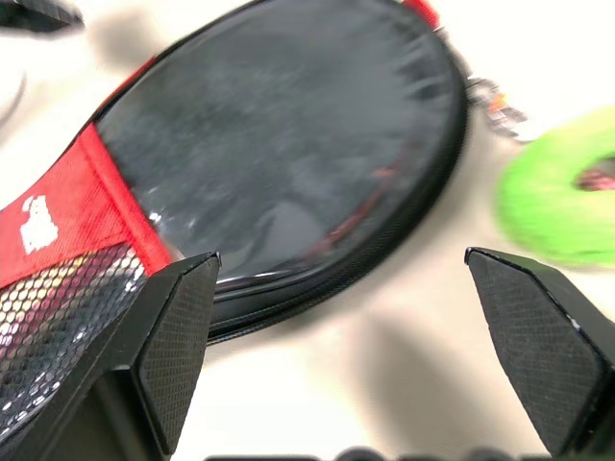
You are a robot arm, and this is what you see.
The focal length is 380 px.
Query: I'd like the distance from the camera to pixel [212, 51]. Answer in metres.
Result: ~0.207 metres
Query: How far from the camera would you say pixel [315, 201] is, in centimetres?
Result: ~15.0 centimetres
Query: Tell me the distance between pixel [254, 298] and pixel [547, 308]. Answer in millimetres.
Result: ~93 millimetres
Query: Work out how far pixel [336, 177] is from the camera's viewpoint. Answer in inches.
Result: ~6.0 inches
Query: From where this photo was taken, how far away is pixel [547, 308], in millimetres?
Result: ~69 millimetres
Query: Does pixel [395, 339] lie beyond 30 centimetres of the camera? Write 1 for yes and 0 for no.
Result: 0
